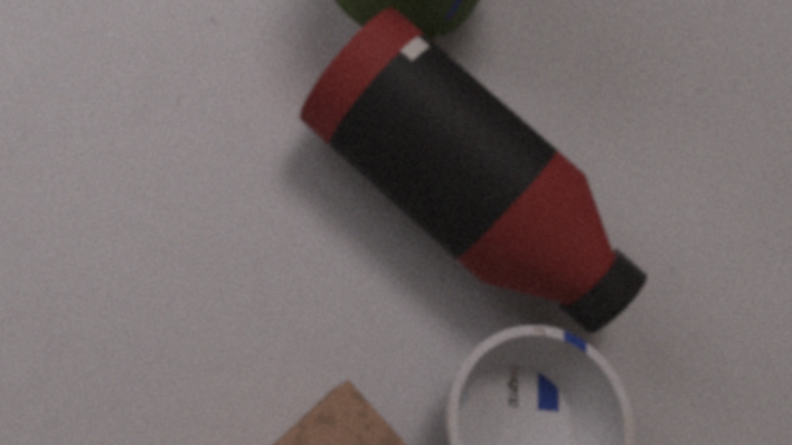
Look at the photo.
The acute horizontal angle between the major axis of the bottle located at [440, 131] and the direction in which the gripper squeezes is 42 deg.
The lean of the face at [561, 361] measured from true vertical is 21 deg.
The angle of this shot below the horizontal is 68 deg.
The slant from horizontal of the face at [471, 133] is 5 deg.
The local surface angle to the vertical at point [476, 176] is 64 deg.
